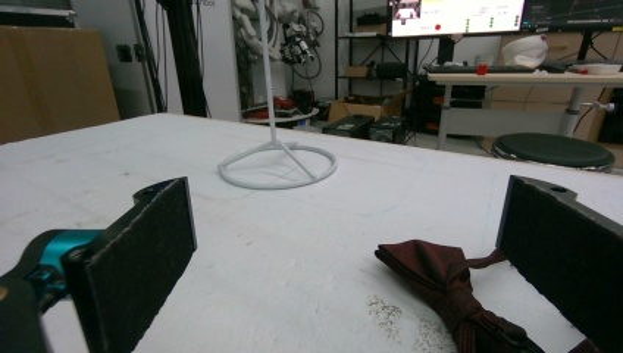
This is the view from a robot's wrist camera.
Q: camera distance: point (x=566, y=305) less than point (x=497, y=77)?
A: yes
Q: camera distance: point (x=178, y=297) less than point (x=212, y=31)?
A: yes
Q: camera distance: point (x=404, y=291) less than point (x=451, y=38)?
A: yes
